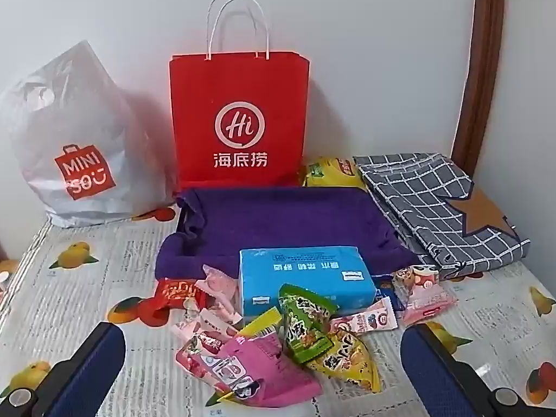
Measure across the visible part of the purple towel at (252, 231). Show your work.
Physical size ≈ 33.8 cm
Edge pixels: (172, 233), (392, 230)
Size in pixels = √((392 − 172)² + (233 − 230)²) = 220 px
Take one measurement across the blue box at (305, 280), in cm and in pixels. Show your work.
Physical size ≈ 15.5 cm
Edge pixels: (240, 285), (370, 276)
Size in pixels = √((370 − 240)² + (285 − 276)²) = 130 px
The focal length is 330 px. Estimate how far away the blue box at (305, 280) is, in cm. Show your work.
Depth = focal length × physical size / size in pixels = 330 × 15.5 / 130 = 39.3 cm
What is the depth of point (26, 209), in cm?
66.2
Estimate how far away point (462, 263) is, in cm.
44.3
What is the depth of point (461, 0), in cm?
53.2
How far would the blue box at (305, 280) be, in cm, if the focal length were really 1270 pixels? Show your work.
Depth = focal length × physical size / size in pixels = 1270 × 15.5 / 130 = 151.4 cm
